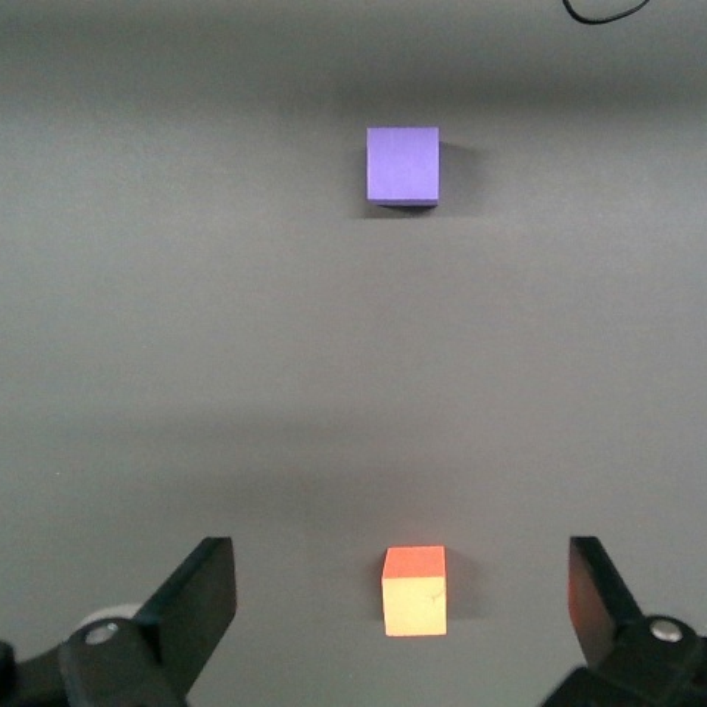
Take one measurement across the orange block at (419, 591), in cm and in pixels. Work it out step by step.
Actual size ≈ 6.2 cm
Edges: (382, 591), (447, 591)
Apparent size = 447 - 382 = 65 px
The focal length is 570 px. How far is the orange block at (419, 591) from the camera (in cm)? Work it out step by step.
Depth = focal length × actual size / apparent size = 570 × 6.2 / 65 = 54.4 cm
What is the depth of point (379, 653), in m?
0.624
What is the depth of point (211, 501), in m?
0.599
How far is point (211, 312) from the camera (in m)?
0.568
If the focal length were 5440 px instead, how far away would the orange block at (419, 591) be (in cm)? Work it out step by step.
Depth = focal length × actual size / apparent size = 5440 × 6.2 / 65 = 518.9 cm
